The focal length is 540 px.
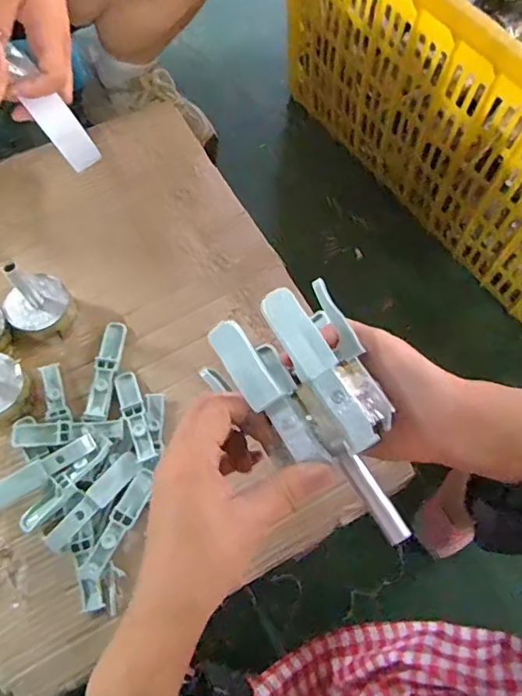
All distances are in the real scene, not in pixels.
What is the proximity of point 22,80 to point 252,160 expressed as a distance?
0.833m

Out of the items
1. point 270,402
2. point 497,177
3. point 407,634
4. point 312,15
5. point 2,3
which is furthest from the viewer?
point 312,15

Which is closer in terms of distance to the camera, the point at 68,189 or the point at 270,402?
the point at 270,402

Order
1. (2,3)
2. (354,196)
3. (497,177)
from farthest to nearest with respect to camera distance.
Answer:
(354,196), (497,177), (2,3)

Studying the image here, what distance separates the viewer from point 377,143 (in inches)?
36.10

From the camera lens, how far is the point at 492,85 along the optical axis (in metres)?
0.646

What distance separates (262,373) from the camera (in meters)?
0.297

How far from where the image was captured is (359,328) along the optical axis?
345mm

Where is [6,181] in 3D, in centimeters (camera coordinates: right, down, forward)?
(-29.9, -19.5, 63.5)

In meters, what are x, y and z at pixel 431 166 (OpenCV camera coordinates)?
(0.264, -0.282, 0.839)

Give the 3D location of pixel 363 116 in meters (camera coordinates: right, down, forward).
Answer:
(0.171, -0.387, 0.903)

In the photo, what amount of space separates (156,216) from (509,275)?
0.562m

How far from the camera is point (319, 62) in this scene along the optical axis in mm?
924

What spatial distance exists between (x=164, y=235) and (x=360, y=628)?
45.5 centimetres

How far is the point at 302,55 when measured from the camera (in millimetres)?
954

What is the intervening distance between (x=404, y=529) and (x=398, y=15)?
2.221ft

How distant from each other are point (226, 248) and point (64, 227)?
0.185 meters

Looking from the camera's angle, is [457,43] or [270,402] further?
[457,43]

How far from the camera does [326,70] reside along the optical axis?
0.922 m

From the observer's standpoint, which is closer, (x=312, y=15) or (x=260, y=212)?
(x=312, y=15)

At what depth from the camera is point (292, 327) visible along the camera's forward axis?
29.9 cm

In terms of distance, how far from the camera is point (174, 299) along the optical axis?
578 mm

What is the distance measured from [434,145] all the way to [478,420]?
0.615 m
